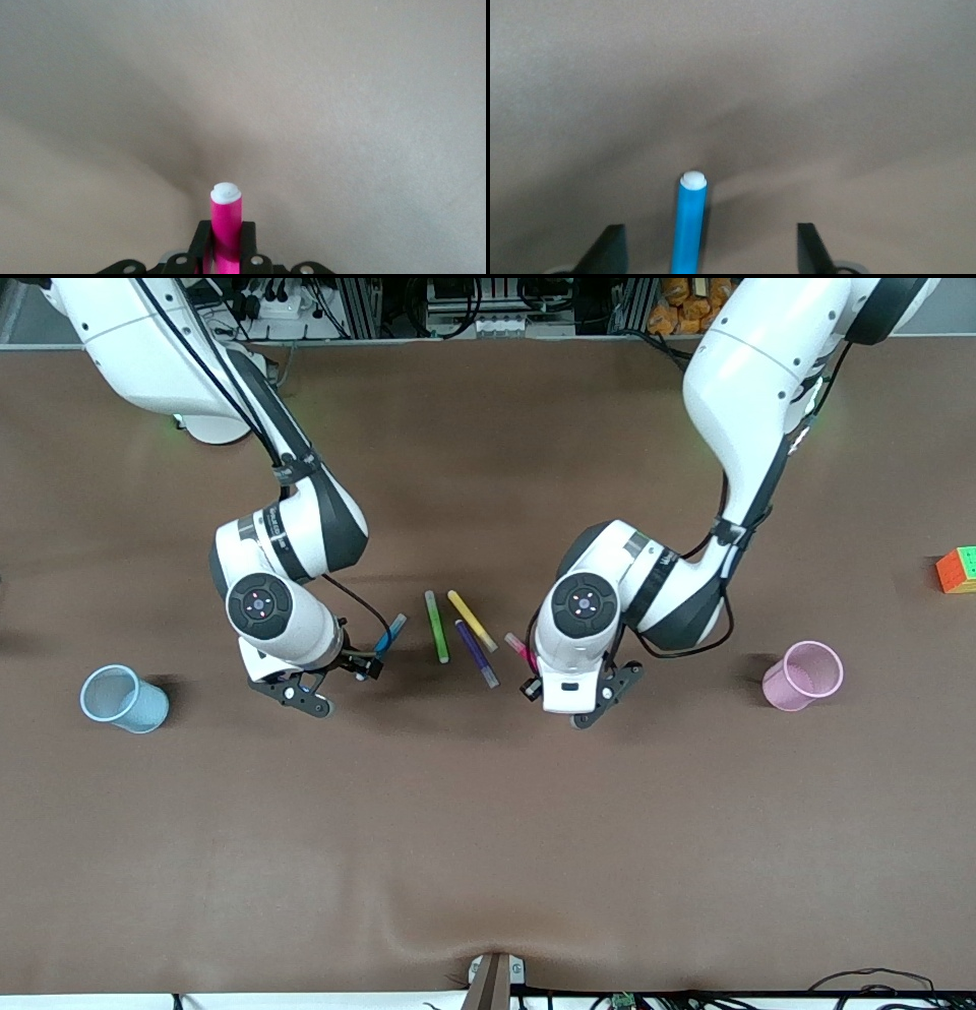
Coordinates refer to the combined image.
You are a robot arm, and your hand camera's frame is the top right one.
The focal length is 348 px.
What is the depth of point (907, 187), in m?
0.21
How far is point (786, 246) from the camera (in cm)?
22.4
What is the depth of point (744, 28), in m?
0.19
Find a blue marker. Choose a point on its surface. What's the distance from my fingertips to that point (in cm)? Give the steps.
Where the fingertips would meet: pixel (711, 235), depth ~ 16.4 cm
Blue marker: pixel (688, 245), depth ~ 20.7 cm
Ahead = object depth - fingertip depth = 20.7 - 16.4 = 4.3 cm
Right of the fingertips ~ -1.7 cm
Down from the fingertips ~ 2.2 cm
Distance = sqrt(ahead**2 + right**2 + down**2) = sqrt(4.3**2 + (-1.7)**2 + 2.2**2) = 5.1 cm
